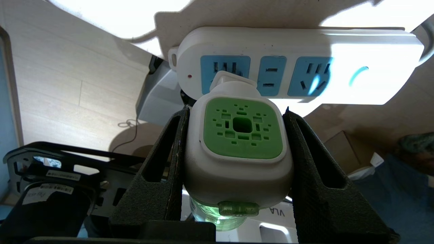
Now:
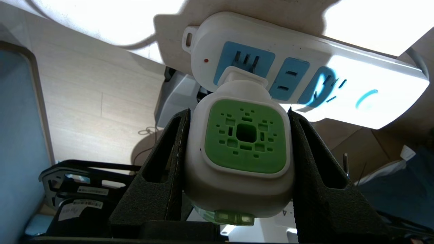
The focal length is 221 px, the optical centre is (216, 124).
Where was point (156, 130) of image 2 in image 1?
[137, 123]
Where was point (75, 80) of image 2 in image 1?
[53, 65]
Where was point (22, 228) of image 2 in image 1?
out of view
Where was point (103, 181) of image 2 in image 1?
[75, 166]
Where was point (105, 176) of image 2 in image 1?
[79, 161]
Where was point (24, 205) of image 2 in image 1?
out of view
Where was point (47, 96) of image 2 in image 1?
[21, 79]
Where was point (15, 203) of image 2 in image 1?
out of view
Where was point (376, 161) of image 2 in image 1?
[349, 166]
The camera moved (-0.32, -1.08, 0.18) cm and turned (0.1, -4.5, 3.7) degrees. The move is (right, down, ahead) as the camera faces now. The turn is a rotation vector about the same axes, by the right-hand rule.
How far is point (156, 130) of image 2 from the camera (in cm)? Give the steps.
In image 1: (137, 123)
Lens distortion: small
Corrected for the turn = (137, 123) rotated by (-0.1, 4.5, -3.7) degrees = (156, 128)
Disparity in y = 128 - 130 = -2 px, too small to triangulate
Depth: about 136.7 cm
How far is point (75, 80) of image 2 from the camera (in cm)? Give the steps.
In image 1: (53, 65)
Lens distortion: small
Corrected for the turn = (53, 65) rotated by (-0.1, 4.5, -3.7) degrees = (75, 78)
Disparity in y = 78 - 80 = -2 px, too small to triangulate
Depth: about 112.2 cm
